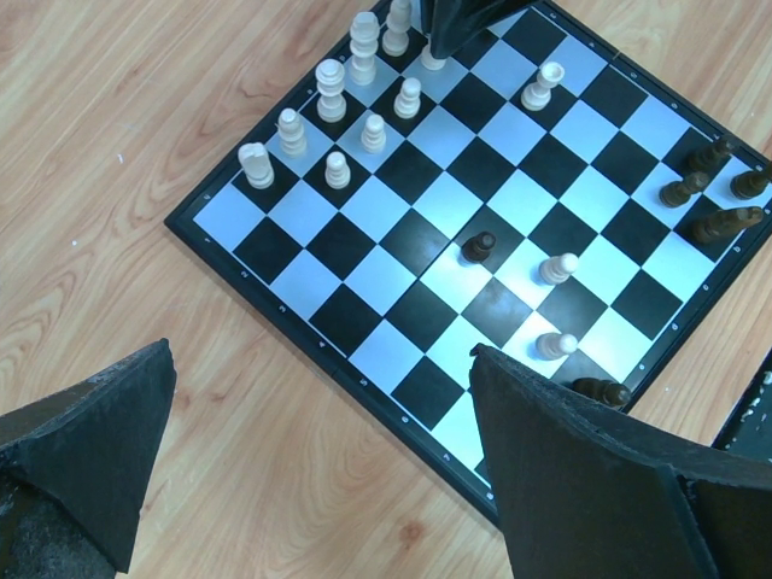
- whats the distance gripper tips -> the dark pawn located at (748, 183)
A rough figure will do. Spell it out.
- Thirty-one centimetres
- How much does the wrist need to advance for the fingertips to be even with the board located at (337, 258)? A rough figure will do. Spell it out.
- Fourteen centimetres
